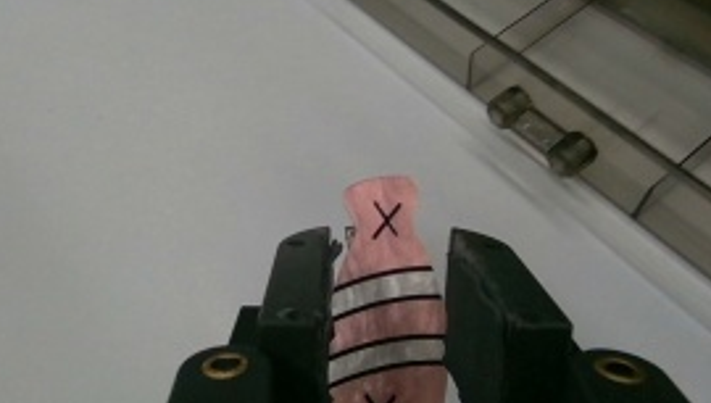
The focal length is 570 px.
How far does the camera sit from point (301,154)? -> 0.200 meters
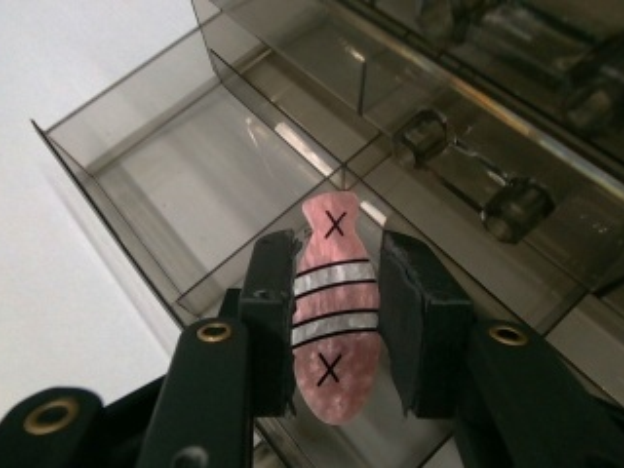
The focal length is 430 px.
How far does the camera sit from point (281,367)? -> 0.071 meters
